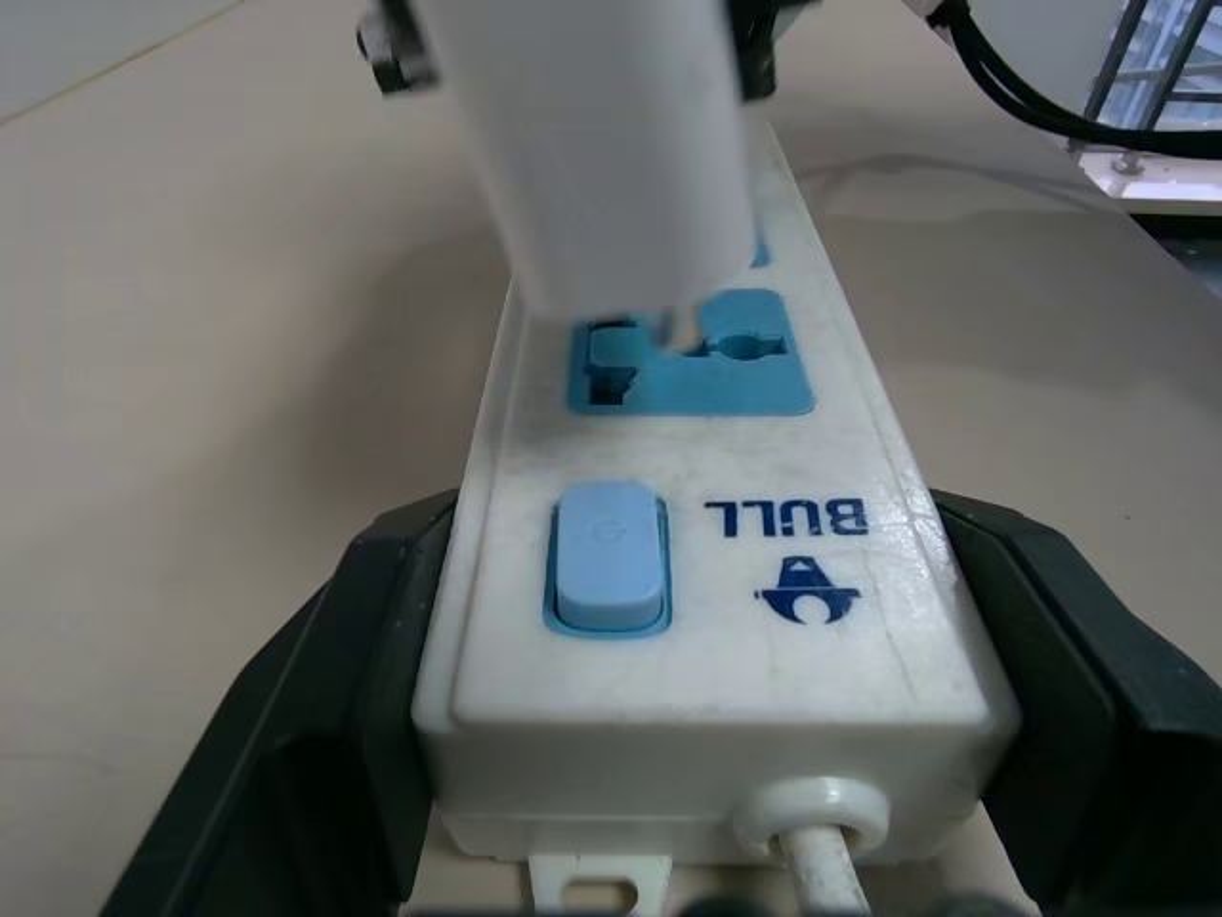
grip width for the blue switch - 0.012 metres.
Euclidean the blue switch–the strip - 0.012 metres.
range to the strip - 0.075 metres.
